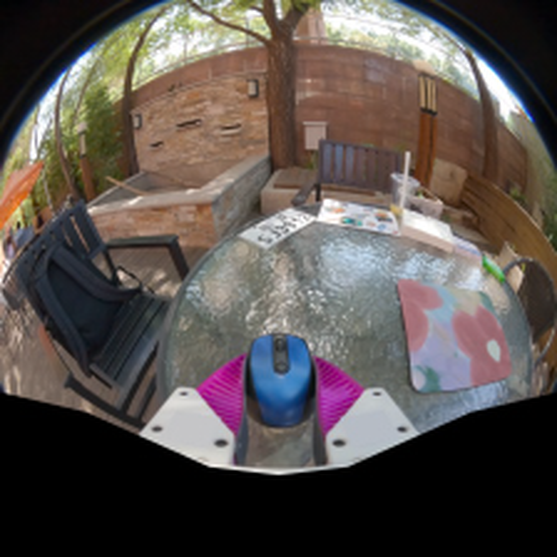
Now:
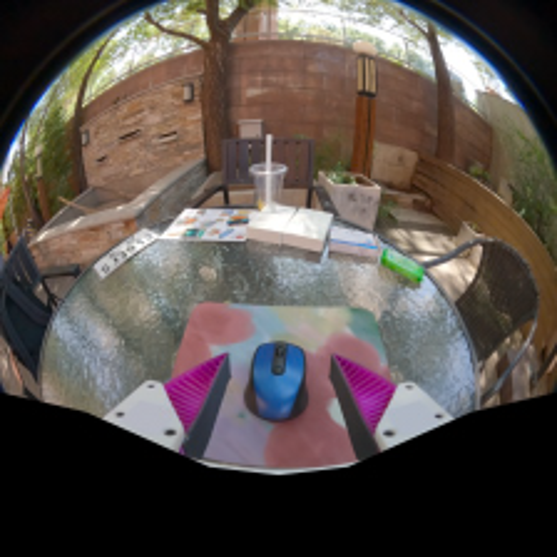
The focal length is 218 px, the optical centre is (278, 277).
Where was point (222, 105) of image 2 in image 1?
[287, 105]
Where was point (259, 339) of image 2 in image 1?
[448, 306]
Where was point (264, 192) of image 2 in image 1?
[399, 198]
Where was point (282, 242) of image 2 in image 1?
[426, 241]
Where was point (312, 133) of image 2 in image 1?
[373, 141]
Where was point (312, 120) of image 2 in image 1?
[373, 129]
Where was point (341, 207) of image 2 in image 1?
hidden
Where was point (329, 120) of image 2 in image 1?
[389, 131]
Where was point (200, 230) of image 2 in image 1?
[356, 219]
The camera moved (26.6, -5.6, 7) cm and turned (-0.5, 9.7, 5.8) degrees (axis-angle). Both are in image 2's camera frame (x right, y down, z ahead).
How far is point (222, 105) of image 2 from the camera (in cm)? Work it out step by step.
Match in image 1: (287, 105)
Lens distortion: too large to triangulate
Depth by eye: about 217.6 cm
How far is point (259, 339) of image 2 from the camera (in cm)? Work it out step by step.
Match in image 1: (448, 306)
Lens distortion: too large to triangulate
Depth by eye: about 26.2 cm
